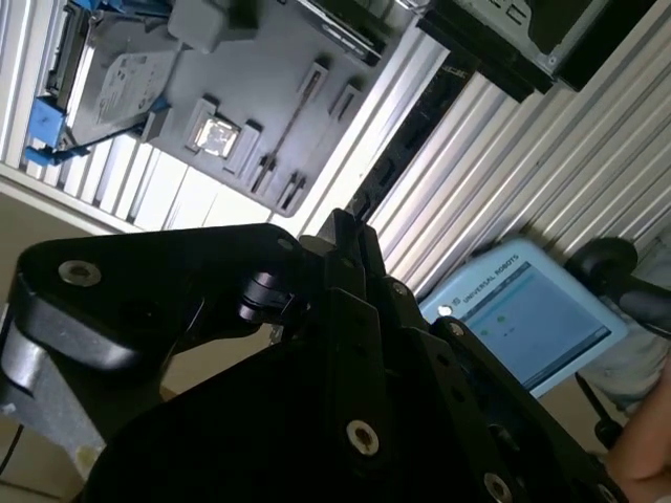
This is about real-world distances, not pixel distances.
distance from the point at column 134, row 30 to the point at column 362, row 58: 16.4 centimetres
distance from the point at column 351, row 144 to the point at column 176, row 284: 37.1 centimetres
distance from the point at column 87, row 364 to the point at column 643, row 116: 51.7 centimetres
